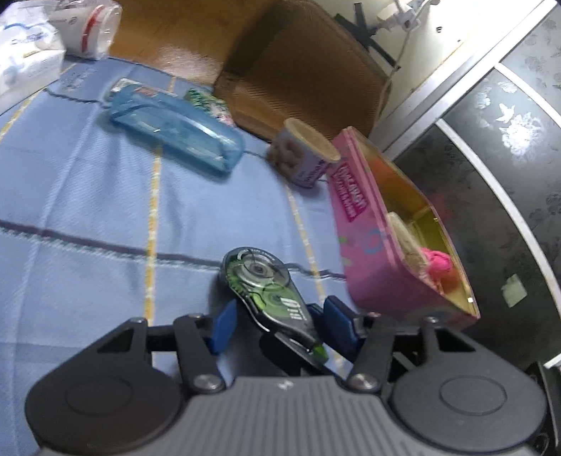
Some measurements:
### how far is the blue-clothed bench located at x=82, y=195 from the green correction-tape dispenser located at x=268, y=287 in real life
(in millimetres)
Estimated: 139 millimetres.

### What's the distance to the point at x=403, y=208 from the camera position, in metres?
Maybe 0.560 metres.

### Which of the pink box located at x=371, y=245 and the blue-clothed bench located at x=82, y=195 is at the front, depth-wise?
The blue-clothed bench, by the look of it.

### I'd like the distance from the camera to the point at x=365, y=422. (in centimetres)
Somewhere near 4.4 centimetres.

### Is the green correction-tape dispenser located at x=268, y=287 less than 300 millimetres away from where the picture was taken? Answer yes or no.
Yes

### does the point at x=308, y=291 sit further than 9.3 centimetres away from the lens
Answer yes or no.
Yes

